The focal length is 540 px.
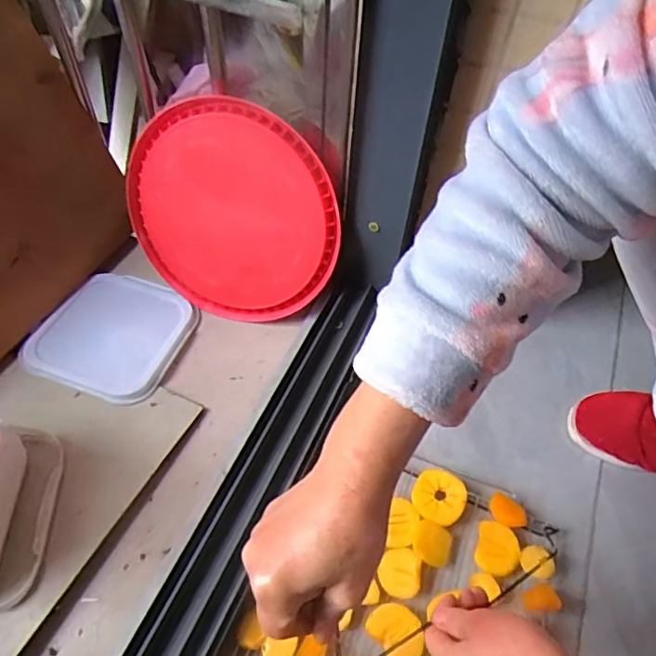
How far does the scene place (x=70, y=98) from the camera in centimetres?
75.4

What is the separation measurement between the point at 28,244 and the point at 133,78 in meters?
0.271

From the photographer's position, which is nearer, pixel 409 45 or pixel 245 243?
pixel 409 45

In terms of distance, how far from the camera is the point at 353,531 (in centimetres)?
29.2

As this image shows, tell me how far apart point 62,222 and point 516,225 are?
2.226 ft

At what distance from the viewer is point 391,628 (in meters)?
0.539

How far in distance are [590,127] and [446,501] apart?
0.468 meters

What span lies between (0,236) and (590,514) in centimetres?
82.1

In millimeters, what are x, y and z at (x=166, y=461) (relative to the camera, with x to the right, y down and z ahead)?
(-203, 168, 677)

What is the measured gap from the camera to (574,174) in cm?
27.8

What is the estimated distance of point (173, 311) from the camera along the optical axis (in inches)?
31.39

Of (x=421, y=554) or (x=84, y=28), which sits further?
(x=84, y=28)

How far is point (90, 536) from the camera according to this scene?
0.607 m

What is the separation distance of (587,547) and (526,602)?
0.116m

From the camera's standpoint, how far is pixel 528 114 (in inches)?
11.17

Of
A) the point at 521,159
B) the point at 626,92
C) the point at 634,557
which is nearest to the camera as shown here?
the point at 626,92

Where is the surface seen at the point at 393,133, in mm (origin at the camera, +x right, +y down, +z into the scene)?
(79, -234, 645)

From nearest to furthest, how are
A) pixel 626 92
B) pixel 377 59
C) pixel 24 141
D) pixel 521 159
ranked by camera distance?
pixel 626 92
pixel 521 159
pixel 377 59
pixel 24 141

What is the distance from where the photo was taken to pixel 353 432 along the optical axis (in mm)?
310

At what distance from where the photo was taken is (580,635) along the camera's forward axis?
56.6cm

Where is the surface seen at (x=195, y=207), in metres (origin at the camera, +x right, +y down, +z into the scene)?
(-0.181, -0.165, 0.735)

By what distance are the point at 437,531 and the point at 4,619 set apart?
0.461m
